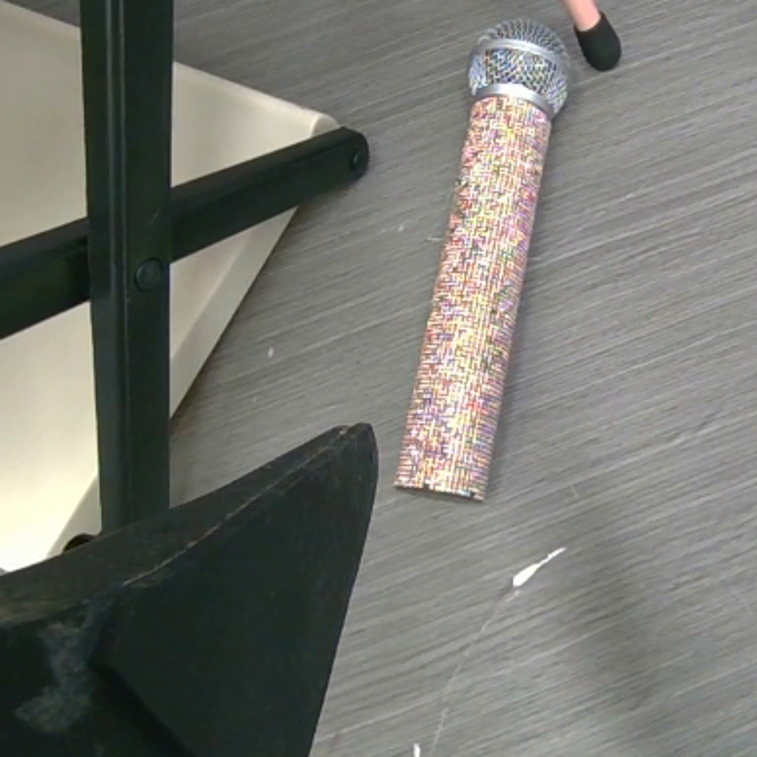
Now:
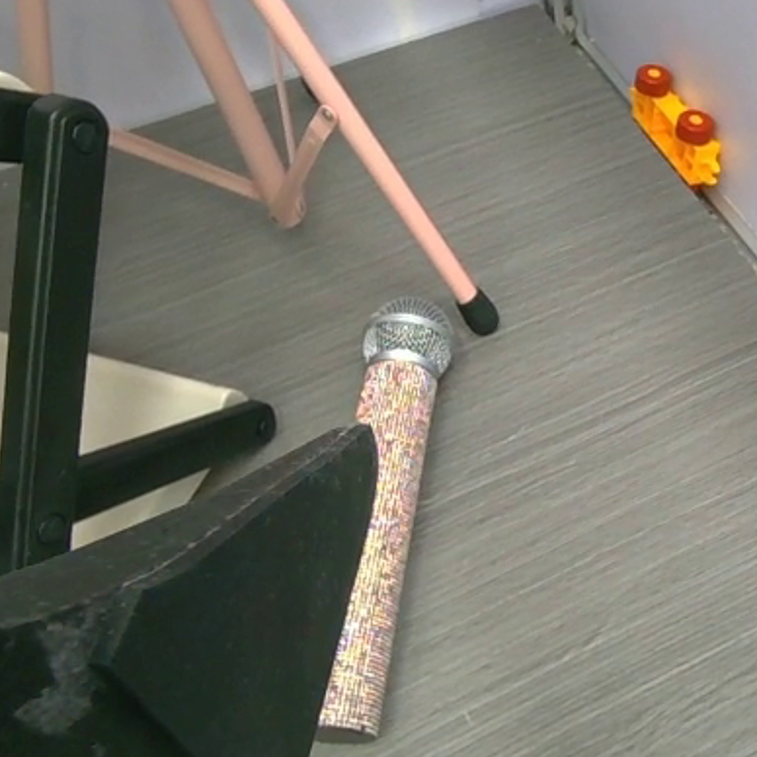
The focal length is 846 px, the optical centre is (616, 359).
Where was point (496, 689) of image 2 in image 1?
[603, 464]
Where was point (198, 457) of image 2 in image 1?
[288, 194]
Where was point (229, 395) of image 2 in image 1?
[318, 121]
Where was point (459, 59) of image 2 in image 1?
out of view
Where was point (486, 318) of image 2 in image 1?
[607, 51]
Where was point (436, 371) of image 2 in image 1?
[550, 112]
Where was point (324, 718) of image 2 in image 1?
[435, 483]
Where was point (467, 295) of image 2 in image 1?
[588, 21]
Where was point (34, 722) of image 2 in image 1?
on the gripper
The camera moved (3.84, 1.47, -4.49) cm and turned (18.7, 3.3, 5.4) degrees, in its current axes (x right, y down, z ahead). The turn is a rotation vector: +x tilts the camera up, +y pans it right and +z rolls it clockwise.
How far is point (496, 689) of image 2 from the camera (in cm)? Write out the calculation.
Same point in image 1: (603, 464)
Lens distortion: small
With the camera's turn undone = (603, 464) rotated by (-18.7, -3.3, -5.4) degrees = (575, 771)
Disparity in y = 771 − 689 = 82 px
Pixels from centre = 771 − 359 = 412 px
Depth = (focal length × move down − pixels from centre × move ahead) ÷ disparity = (846 × 1.47 − 412 × (-4.49)) ÷ 82 = (1243.62 − (-1849.88)) ÷ 82 = 3093.5 ÷ 82 = 37.7 cm
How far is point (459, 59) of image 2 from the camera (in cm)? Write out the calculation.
Same point in image 1: out of view, so can't triangulate
Estimated depth ≈ 68.6 cm
